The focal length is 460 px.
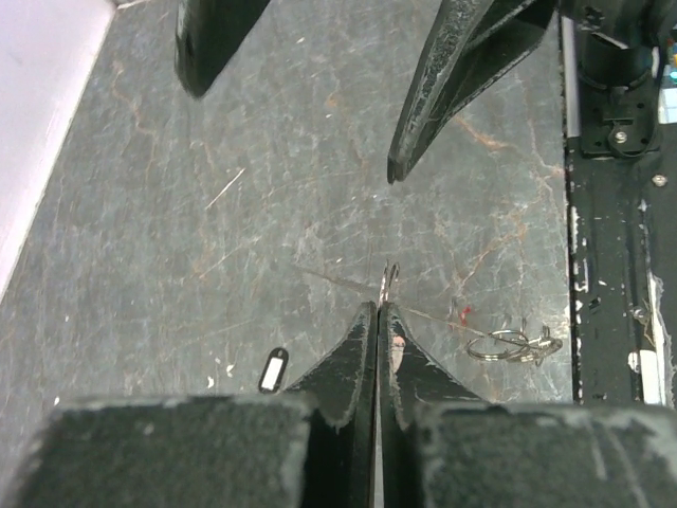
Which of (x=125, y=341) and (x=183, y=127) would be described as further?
(x=183, y=127)

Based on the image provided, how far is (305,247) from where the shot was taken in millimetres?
504

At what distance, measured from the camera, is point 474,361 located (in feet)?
1.30

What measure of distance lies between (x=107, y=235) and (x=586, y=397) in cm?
58.4

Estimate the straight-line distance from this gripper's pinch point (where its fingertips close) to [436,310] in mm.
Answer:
290

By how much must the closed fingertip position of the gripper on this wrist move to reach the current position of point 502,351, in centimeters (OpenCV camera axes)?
(13.2, 6.7, 24.1)

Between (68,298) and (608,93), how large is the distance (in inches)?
26.18

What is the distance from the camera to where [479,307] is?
0.41 meters

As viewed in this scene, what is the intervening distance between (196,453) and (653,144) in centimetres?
48.5

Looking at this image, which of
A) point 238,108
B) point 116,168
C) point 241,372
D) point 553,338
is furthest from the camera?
point 116,168

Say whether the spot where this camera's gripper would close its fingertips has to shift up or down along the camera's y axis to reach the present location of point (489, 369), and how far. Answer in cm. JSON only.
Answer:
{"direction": "down", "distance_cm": 8.3}

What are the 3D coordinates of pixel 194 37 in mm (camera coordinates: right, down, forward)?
(-44, -66, 144)

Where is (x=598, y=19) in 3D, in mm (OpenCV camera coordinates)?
(210, -191, 349)

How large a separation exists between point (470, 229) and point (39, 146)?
2.149 feet

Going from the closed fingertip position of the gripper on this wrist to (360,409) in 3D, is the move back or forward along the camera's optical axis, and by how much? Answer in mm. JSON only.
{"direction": "back", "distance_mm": 76}

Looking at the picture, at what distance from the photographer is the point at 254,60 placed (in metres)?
0.64

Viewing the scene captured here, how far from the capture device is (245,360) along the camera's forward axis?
1.577 feet

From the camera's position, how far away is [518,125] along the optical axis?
46.2 centimetres

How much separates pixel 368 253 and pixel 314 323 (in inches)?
3.53

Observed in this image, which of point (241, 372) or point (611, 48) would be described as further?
point (241, 372)

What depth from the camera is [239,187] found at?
1.867 feet

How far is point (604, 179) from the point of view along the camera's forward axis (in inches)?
16.06

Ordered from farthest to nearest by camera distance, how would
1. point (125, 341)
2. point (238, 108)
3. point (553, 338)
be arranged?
point (238, 108) > point (125, 341) > point (553, 338)

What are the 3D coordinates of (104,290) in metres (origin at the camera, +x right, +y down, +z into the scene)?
(-0.285, 0.045, 0.589)

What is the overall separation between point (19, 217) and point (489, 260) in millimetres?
653

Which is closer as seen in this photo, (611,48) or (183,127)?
(611,48)

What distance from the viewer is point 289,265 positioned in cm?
50.4
